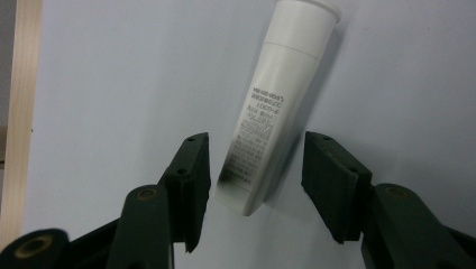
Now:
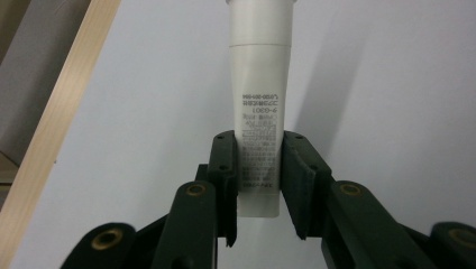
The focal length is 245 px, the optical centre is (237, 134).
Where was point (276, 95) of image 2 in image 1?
moved
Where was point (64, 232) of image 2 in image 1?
[59, 203]
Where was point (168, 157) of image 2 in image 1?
[146, 105]
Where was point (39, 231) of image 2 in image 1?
[36, 205]
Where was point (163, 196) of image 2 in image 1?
[148, 152]
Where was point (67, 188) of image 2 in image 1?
[51, 158]
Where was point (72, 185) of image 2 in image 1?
[54, 153]
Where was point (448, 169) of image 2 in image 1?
out of view
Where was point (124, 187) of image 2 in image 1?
[105, 148]
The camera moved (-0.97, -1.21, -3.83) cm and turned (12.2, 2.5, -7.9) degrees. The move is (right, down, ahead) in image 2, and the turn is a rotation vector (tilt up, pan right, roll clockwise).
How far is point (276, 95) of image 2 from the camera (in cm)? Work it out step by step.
In image 1: it moved, so can't triangulate
Depth by eye ≈ 8.6 cm
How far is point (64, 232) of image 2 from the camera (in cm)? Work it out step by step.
In image 1: (59, 203)
Lens distortion: small
With the camera's turn undone = (59, 203) rotated by (-12.2, -2.5, 7.9) degrees = (14, 237)
Shift in x = 14 − 64 = -50 px
Pixels from centre = 14 − 237 = -223 px
Depth = (focal length × move right − pixels from centre × move ahead) / shift = (245 × (-0.97) − (-223) × (-3.83)) / (-50) = (-237.65 − 854.09) / (-50) = -1091.74 / (-50) = 21.8 cm
